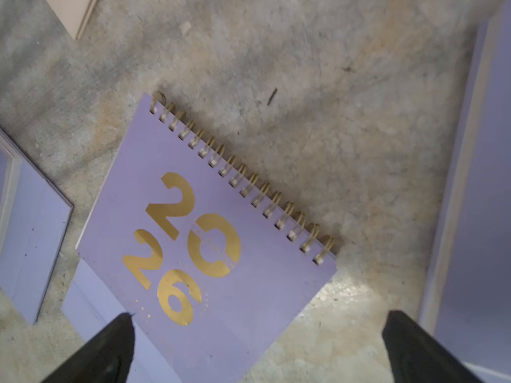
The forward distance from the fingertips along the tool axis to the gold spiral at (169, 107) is 107 millimeters.
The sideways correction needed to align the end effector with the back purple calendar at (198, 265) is 38 millimeters left.
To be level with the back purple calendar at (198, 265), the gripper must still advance 59 millimeters.
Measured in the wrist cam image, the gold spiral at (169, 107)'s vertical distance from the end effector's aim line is 59 millimeters up.
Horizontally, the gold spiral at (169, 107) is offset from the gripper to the left.
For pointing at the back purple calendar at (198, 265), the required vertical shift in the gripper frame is down.
